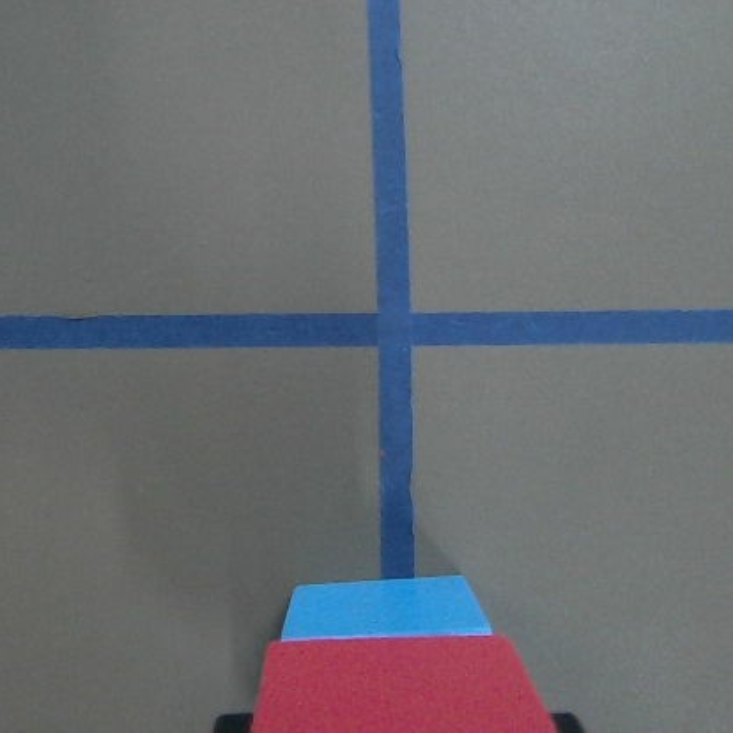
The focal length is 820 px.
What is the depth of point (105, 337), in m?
0.25
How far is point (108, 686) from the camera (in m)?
0.24
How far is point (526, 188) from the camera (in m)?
0.25
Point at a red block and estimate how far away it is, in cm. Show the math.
Pixel: (438, 684)
Endpoints: (262, 684), (532, 684)
Apparent span = 532 − 262 = 270 px
Real span ≈ 5.1 cm
Depth = focal length × real span ÷ apparent span = 820 × 5.1 ÷ 270 = 15.5 cm
